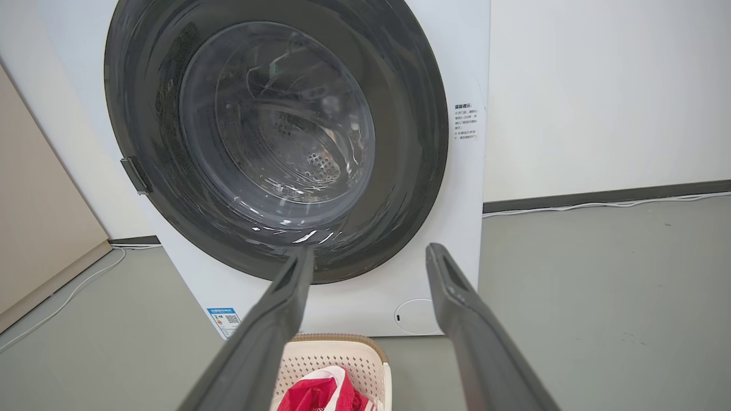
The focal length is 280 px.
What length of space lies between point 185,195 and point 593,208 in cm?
113.2

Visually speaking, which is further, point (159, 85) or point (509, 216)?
point (509, 216)

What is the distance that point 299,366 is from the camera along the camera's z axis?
51.7cm

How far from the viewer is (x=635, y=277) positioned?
642 mm

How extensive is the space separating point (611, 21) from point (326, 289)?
3.134 ft

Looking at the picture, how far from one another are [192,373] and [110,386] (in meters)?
0.23

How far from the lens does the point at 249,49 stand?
0.36 m

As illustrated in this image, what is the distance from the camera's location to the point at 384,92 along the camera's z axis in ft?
1.11

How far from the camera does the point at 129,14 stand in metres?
0.32

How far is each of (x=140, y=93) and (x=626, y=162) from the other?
4.046ft

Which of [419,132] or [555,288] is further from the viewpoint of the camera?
[555,288]

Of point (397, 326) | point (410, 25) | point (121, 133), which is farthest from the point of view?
point (397, 326)

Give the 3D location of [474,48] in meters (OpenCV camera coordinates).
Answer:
(0.134, -0.192, 0.332)

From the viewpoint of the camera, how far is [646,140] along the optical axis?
80.3cm

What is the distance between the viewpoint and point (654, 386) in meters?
0.45

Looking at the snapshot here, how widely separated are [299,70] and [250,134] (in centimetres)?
13.9

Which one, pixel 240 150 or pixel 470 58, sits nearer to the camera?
pixel 470 58

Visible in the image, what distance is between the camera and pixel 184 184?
45.2cm

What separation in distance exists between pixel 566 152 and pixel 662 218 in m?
0.34

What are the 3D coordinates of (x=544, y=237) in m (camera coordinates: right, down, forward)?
(0.532, 0.094, 0.814)

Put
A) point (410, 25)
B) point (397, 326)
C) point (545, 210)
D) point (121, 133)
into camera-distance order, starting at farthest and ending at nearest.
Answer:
point (545, 210) > point (397, 326) > point (121, 133) > point (410, 25)

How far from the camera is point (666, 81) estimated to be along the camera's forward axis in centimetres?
71.7

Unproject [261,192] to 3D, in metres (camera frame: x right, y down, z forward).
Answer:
(-0.182, -0.025, 0.491)
